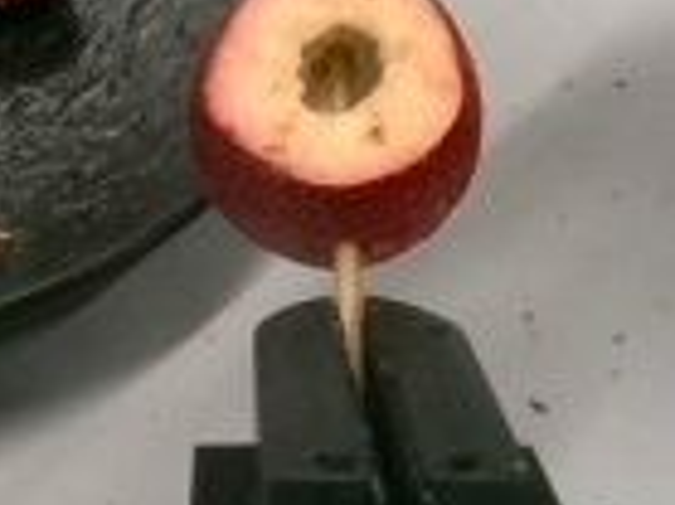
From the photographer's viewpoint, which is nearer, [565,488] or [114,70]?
[565,488]

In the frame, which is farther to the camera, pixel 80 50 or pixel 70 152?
pixel 80 50

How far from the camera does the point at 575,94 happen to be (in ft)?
0.826

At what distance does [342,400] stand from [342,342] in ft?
0.038

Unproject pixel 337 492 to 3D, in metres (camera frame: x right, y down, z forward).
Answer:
(0.000, 0.018, 0.077)

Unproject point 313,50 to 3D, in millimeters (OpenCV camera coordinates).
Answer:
(-2, -17, 91)

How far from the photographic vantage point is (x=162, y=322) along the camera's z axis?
0.608 ft

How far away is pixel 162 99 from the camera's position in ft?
0.666

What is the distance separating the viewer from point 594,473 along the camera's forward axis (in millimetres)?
174

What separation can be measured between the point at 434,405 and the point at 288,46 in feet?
0.105

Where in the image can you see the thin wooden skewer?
(347, 293)

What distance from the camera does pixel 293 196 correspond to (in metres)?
0.090

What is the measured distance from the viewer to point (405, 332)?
0.099m

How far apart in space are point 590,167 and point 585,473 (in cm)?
8.1

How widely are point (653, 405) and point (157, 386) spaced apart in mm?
85

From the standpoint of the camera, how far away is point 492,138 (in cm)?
23.6

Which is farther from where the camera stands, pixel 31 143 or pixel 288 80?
pixel 31 143

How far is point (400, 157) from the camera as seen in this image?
0.293ft
